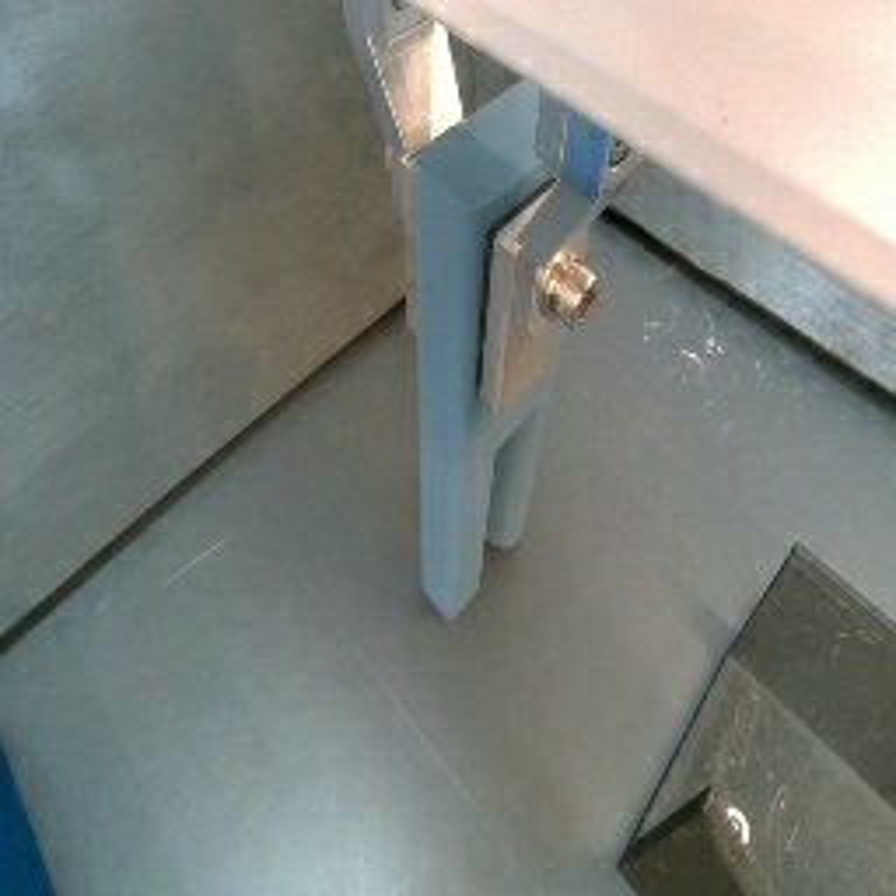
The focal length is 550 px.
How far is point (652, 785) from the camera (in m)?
0.198
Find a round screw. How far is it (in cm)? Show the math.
Location: (568, 288)
Endpoints: (539, 276), (592, 303)
Apparent span = √((592 − 539)² + (303 − 276)²) = 59 px
True span ≈ 1.1 cm
Distance = focal length × true span / apparent span = 550 × 1.1 / 59 = 10.3 cm
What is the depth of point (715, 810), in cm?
12.8
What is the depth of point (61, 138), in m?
0.221
